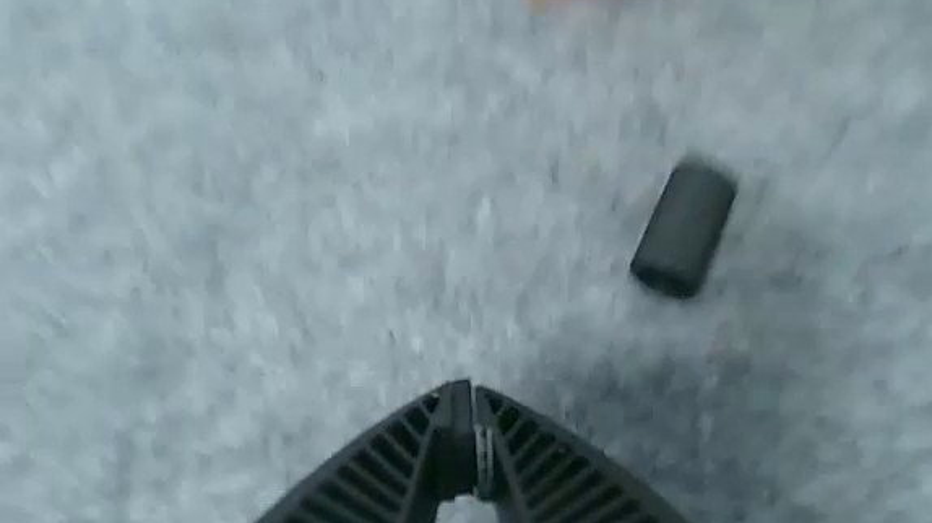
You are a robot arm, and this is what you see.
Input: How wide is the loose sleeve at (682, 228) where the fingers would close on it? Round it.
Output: 2 cm
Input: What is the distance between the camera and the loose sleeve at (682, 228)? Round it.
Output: 18 cm
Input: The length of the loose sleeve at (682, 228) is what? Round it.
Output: 4 cm
